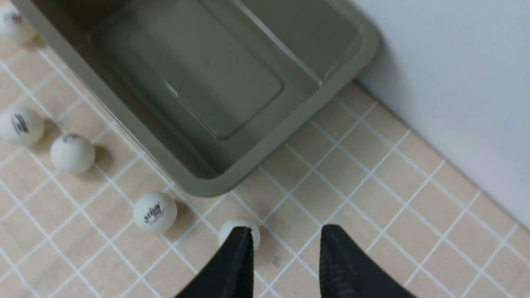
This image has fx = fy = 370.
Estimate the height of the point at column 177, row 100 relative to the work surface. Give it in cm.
~0.0 centimetres.

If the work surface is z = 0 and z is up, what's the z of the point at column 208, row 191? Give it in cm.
~8.7 centimetres.

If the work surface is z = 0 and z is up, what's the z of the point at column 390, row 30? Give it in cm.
~9.6 centimetres.

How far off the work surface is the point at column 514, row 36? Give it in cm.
~17.0 centimetres.

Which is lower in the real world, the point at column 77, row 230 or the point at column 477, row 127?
The point at column 77, row 230.

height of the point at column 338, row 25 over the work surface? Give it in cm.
~8.1 centimetres.

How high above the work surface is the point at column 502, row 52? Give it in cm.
~15.2 centimetres.

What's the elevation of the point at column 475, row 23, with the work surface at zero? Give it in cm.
~15.7 centimetres.

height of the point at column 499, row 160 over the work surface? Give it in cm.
~5.9 centimetres.

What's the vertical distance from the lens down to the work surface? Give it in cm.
~38.2 centimetres.

